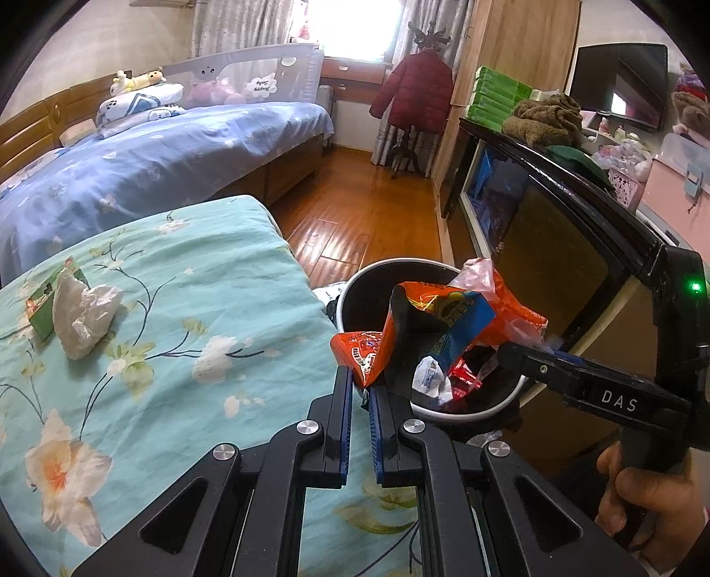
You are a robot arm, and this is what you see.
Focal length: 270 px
How far from the camera would you say pixel (x=377, y=108) is?
[a] 265.1 cm
[b] 154.9 cm
[c] 52.9 cm
[d] 90.5 cm
b
How far from the camera would you say pixel (x=317, y=409) is?
[a] 19.1 cm
[b] 8.8 cm
b
How far from the camera would you say pixel (x=424, y=458) is?
[a] 11.4 cm
[b] 6.4 cm
b
How far from the camera would you say pixel (x=171, y=280) is?
[a] 20.9 cm
[b] 13.3 cm
[c] 5.3 cm
[d] 8.4 cm
a
How far from the camera would you say pixel (x=191, y=233) is?
[a] 25.8 cm
[b] 14.2 cm
a
How far from the camera would you say pixel (x=190, y=326) is?
[a] 26.8 cm
[b] 40.2 cm
[c] 17.9 cm
c
How far off is pixel (x=564, y=167) from whoever took this picture?
[a] 33.1 cm
[b] 55.5 cm
a
